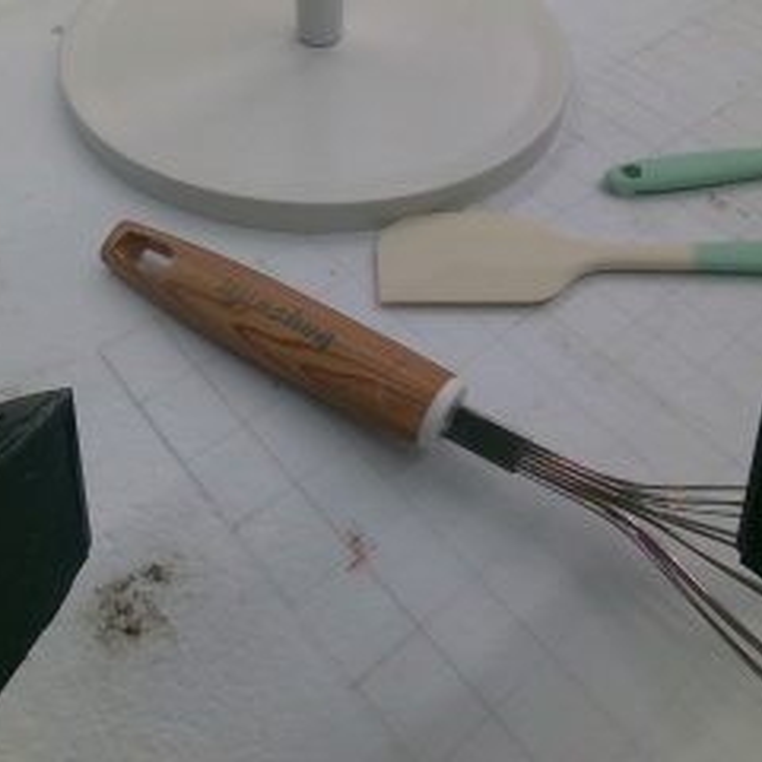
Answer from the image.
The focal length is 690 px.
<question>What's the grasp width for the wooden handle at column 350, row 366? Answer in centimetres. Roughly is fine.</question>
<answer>roughly 2 cm</answer>
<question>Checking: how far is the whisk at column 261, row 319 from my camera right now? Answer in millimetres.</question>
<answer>Its depth is about 190 mm.</answer>
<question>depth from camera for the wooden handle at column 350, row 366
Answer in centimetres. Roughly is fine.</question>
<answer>About 18 cm.</answer>
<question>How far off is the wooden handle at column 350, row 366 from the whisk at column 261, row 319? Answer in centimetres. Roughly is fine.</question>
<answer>3 cm or so.</answer>
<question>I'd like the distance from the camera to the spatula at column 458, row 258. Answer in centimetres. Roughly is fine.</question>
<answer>Maybe 22 cm.</answer>
